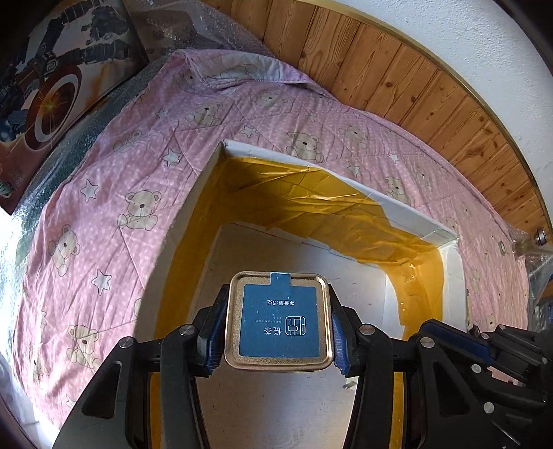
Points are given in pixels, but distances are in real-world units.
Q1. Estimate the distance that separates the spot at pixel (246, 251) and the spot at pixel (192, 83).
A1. approx 348 mm

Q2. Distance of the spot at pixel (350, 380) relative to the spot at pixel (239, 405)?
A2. I'd say 127 mm.

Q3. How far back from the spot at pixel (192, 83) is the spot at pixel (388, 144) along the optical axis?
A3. Around 61 mm, I think.

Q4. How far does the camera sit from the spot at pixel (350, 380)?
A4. 191 mm from the camera.

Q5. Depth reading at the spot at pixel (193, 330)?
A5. It's about 77 mm away.

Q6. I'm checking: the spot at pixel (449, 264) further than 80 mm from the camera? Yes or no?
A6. yes

